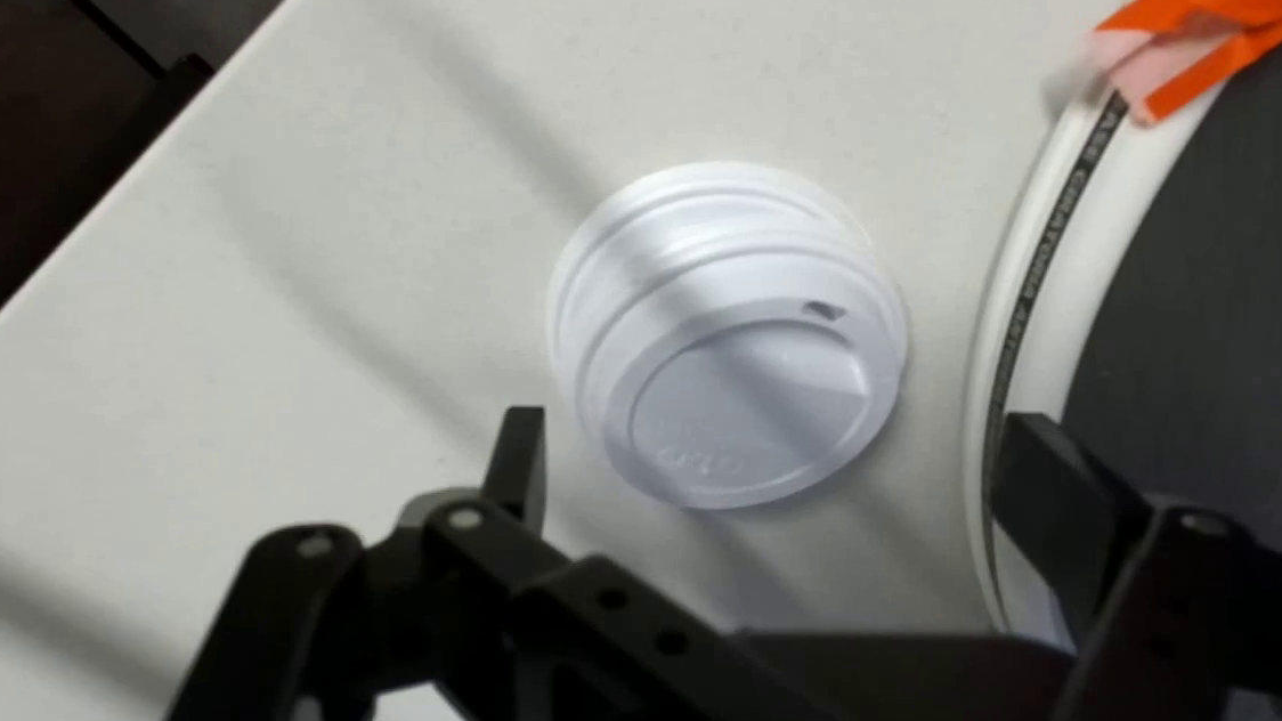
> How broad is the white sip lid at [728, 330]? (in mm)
82 mm
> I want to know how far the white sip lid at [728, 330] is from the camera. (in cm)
19.2 cm
